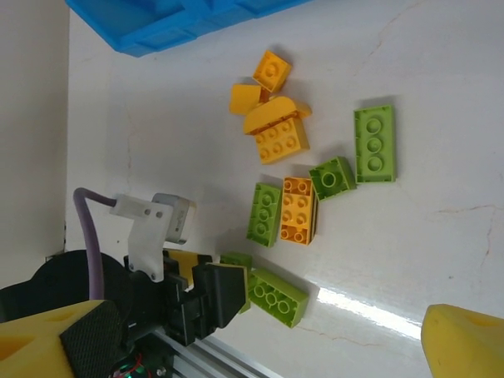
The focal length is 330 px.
[request] Would pulling the green lego near (374,122) to the left bring it closer to the centre of the photo?
[reply] yes
[request] If the photo were rotated 90 degrees clockwise, which would be further right: the green lego near (374,122) or the orange lego near (300,204)?
[reply] the green lego
[request] A tight bounding box around the orange-yellow brick near (284,139) must grow to also include the green lego near (374,122). Which side edge has to be pushed outward, the left or right one?
[reply] right
